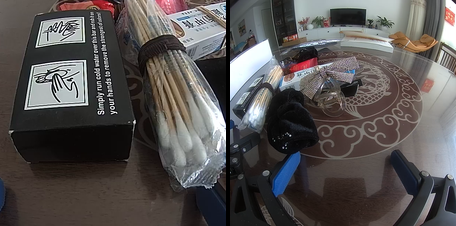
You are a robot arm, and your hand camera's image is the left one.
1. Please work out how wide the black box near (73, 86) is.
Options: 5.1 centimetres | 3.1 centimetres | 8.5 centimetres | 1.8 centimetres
5.1 centimetres
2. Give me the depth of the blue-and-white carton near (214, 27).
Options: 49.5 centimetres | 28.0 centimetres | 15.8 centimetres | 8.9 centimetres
15.8 centimetres
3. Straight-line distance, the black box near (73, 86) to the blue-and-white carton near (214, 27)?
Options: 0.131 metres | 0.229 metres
0.131 metres
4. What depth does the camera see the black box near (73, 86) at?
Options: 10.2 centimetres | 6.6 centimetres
10.2 centimetres
